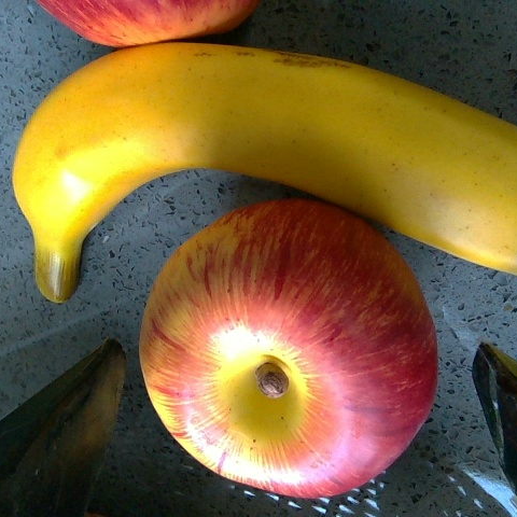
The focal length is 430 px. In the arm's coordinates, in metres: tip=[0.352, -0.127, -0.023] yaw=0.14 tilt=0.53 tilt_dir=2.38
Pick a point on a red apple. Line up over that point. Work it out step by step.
Red apple: at (289, 352)
Going straight down, the gripper lands at: (293, 355)
Gap right in the image ≈ 0.003 m
Gap up in the image ≈ 0.005 m
Image right, in the arm's axes = (cos(yaw), sin(yaw)) = (cos(0.14), sin(0.14)) = (0.990, 0.140)
Image up, in the arm's axes = (-sin(yaw), cos(yaw)) = (-0.140, 0.990)
Move = gap right × image right + gap up × image up = 0.003 × (0.990, 0.140) + 0.005 × (-0.140, 0.990) = (0.002, 0.005) m
Target = tip + move = (0.352, -0.127) + (0.002, 0.005) = (0.354, -0.122) m
Distance to move = √(0.002² + 0.005²) = 0.005 m
Lined up before the move (within 0.02 m)? 0.005 < 0.02, so yes
